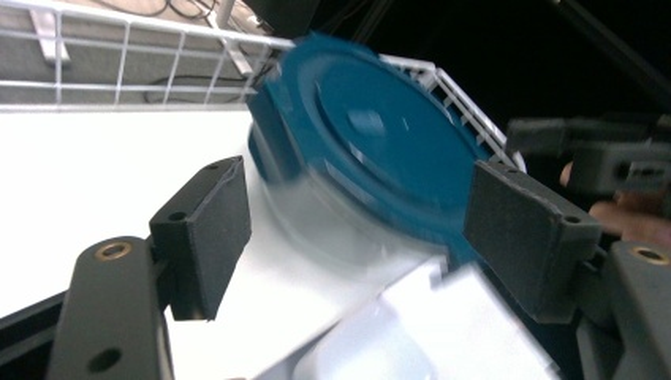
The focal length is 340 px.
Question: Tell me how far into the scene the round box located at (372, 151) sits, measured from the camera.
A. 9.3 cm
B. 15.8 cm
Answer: B

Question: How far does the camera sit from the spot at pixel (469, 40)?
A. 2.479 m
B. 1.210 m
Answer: B

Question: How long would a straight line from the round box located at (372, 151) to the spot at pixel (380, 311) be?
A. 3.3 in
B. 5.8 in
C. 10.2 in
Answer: C

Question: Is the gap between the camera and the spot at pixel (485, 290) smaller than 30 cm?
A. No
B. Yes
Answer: A

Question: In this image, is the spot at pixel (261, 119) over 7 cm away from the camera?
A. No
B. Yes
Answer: B

